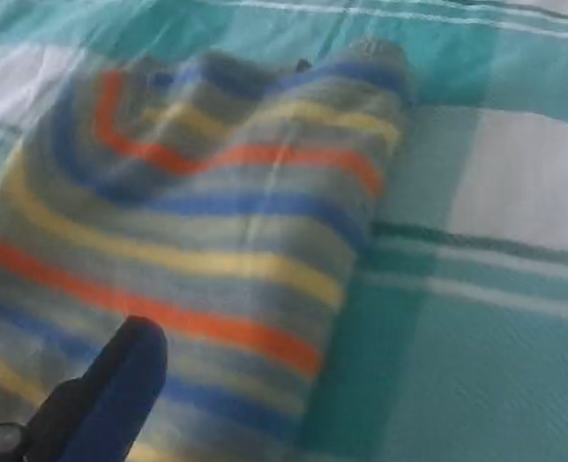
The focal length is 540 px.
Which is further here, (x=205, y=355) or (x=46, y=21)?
(x=46, y=21)

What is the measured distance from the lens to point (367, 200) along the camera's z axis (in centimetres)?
20.3

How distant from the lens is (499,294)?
18.2cm

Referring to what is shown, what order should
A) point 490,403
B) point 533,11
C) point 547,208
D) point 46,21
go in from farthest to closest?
point 46,21
point 533,11
point 547,208
point 490,403

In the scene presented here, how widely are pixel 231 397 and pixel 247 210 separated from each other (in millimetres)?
74

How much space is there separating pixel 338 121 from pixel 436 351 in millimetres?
104

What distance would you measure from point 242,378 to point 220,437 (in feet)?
0.069

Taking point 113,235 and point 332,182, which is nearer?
point 332,182

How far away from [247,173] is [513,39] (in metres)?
0.163

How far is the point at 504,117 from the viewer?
0.225 m

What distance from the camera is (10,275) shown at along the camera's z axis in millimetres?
224

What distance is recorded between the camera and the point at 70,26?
0.364 m

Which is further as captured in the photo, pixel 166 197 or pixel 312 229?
pixel 166 197

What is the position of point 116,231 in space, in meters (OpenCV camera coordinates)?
(-0.075, 0.001, 0.235)

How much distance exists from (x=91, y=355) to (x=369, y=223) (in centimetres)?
12.1

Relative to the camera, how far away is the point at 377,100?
0.760 feet

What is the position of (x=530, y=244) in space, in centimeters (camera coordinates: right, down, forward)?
(9.2, 0.6, 18.8)

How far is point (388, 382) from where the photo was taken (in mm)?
174

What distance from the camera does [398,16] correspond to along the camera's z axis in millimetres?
290

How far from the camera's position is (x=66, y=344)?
20.7cm

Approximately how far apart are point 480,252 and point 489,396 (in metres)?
0.055

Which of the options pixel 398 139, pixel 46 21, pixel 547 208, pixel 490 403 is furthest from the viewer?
pixel 46 21

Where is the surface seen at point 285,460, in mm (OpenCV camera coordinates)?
(-2, 74, 165)
